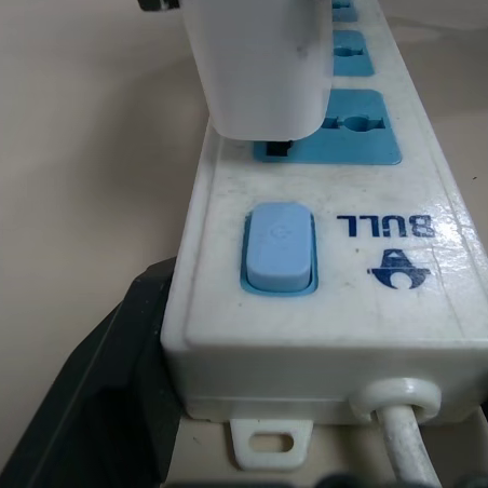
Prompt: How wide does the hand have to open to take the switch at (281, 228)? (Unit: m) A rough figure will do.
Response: Around 0.01m.

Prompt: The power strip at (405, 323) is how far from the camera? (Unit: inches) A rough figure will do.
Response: Around 3in.

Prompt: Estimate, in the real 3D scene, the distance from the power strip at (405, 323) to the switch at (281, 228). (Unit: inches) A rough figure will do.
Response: Around 1in.

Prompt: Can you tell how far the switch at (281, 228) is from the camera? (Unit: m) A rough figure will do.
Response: Around 0.08m.

